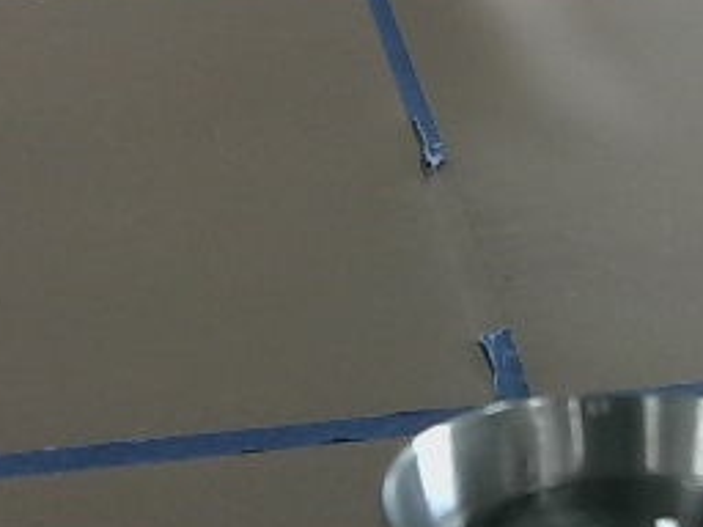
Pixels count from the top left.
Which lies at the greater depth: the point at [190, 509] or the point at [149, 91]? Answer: point at [149, 91]
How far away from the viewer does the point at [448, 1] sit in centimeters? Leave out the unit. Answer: 64.8
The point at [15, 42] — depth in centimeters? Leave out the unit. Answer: 61.7
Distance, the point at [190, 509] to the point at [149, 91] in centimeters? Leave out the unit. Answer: 27.9
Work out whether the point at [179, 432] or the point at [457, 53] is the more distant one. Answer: point at [457, 53]
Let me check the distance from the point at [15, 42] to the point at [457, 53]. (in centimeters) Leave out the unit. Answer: 20.5
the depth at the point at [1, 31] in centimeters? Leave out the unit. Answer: 63.0
